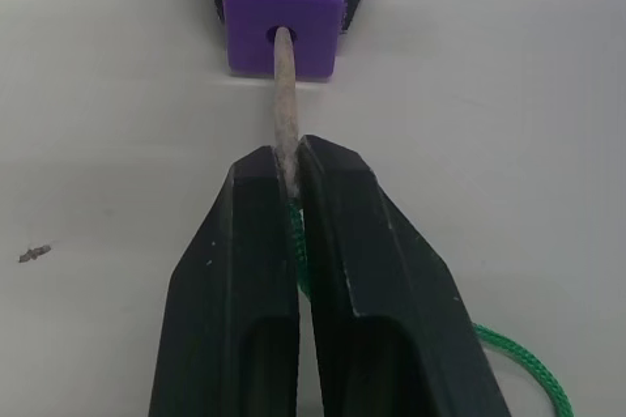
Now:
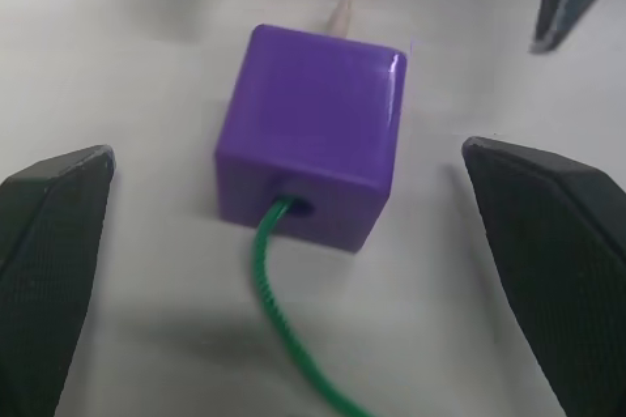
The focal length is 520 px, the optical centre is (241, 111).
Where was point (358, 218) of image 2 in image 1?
moved
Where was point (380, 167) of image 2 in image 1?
moved
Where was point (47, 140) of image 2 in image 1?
[95, 76]
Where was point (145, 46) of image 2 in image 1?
[162, 2]
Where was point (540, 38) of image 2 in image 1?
moved
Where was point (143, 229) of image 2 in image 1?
[172, 129]
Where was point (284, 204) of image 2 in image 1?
moved
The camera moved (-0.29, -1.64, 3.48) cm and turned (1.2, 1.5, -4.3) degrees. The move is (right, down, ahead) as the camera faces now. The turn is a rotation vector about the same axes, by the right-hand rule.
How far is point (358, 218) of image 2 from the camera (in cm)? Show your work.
Match in image 1: it moved, so can't triangulate
Depth by eye ≈ 8.4 cm
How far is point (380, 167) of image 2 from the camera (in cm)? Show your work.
Match in image 1: it moved, so can't triangulate
Depth by eye ≈ 7.6 cm
